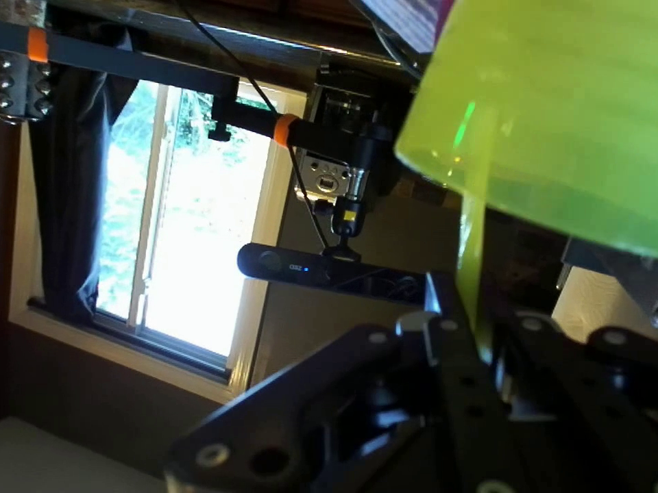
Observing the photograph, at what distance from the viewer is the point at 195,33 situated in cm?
135.6

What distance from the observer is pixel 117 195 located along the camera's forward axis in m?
1.882

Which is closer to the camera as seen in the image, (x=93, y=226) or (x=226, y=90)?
(x=226, y=90)

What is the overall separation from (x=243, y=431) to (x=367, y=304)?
148.7cm

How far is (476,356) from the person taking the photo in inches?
4.12

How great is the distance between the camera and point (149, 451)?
195.7cm

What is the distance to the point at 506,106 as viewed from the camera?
0.104m

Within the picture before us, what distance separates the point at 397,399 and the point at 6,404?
252.1 cm

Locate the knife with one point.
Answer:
(473, 239)

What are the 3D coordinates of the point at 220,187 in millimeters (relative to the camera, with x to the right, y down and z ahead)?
(-360, -199, 1720)

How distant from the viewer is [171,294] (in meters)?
1.896

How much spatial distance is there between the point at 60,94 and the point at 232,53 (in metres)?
0.631

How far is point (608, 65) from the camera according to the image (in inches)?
3.73

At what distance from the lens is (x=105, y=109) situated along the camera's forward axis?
1733 millimetres

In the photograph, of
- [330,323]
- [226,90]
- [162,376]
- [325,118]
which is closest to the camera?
[226,90]

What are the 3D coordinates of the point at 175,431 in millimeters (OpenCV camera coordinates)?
(-561, 682, 1899)

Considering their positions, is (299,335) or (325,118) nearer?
(325,118)

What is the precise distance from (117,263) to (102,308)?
8.09 inches
